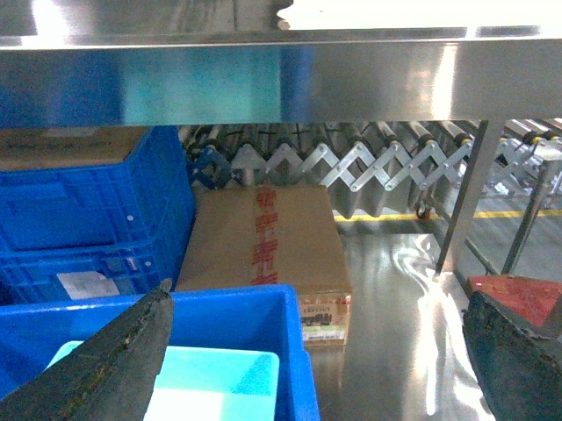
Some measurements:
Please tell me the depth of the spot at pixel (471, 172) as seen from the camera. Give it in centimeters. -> Somewhere near 84.0 centimeters.
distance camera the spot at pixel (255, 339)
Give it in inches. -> The spot at pixel (255, 339) sits about 21.2 inches away.
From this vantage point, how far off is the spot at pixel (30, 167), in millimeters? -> It's roughly 568 millimeters from the lens.
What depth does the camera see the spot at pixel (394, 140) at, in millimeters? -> Roughly 1040 millimeters.
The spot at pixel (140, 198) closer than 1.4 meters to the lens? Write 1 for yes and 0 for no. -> 1
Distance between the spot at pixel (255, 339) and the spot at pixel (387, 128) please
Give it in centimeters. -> I'd say 80.0 centimeters.
